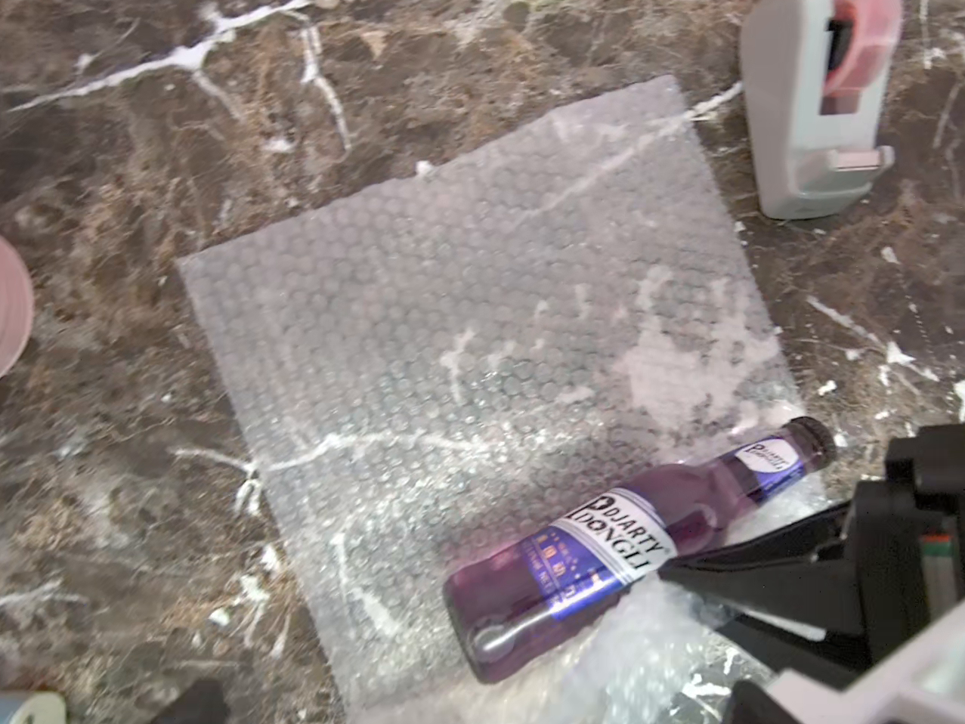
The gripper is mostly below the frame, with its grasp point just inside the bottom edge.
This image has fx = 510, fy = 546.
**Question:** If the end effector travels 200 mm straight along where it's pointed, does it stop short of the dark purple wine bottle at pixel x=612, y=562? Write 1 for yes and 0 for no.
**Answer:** 0

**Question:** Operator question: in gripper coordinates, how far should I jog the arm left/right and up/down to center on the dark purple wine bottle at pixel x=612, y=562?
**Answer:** Right by 65 mm / down by 74 mm.

